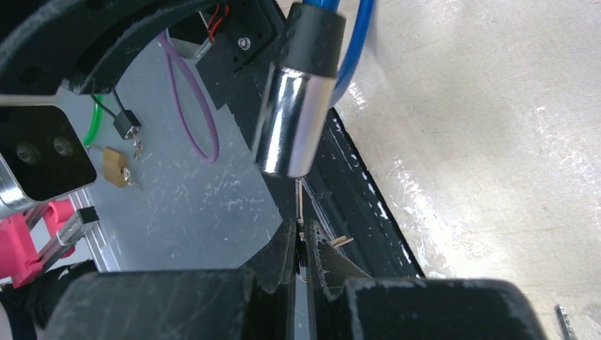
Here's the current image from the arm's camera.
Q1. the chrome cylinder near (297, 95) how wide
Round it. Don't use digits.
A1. Two centimetres

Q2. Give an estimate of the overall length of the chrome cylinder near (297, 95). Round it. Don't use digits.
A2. Four centimetres

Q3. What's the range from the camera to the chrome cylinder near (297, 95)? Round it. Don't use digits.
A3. Ten centimetres

